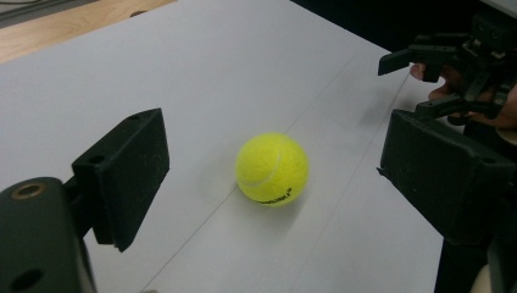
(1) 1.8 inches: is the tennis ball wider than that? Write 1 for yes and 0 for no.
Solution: 1
